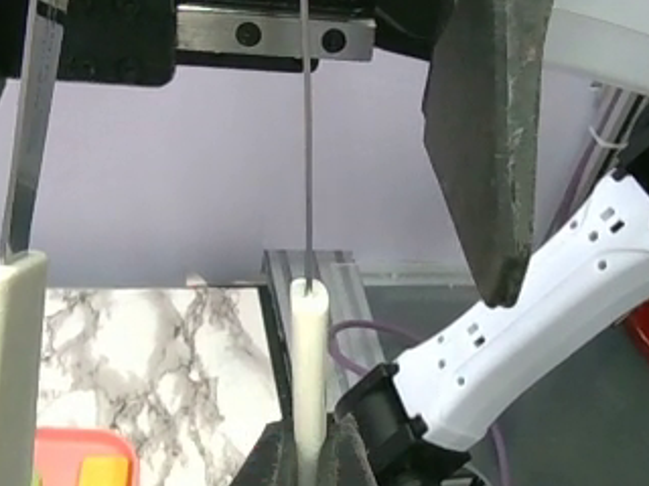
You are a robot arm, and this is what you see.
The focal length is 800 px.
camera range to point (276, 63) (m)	0.198
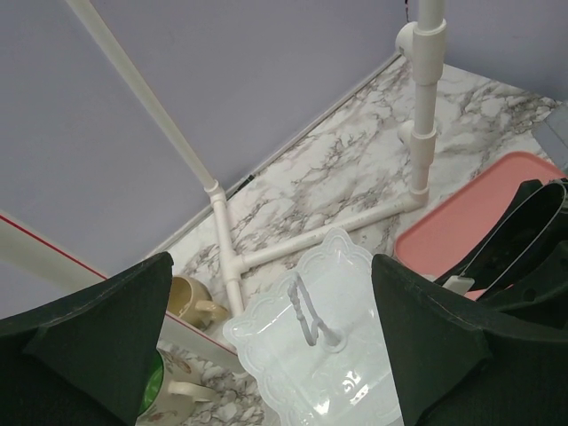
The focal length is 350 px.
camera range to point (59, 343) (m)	0.075
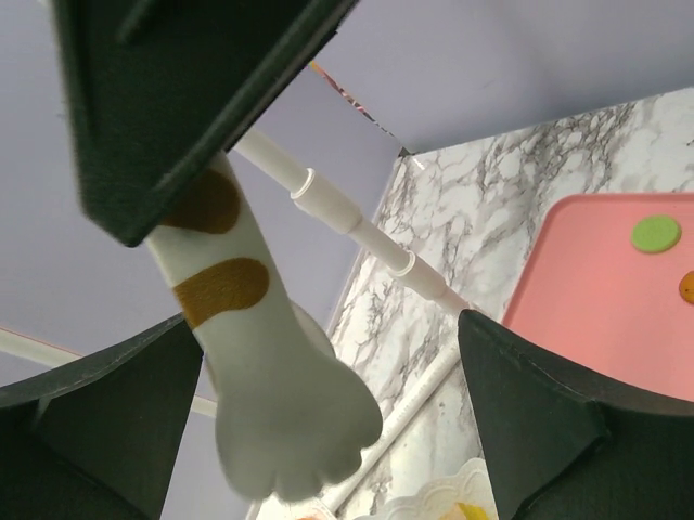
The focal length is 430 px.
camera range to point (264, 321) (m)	0.105
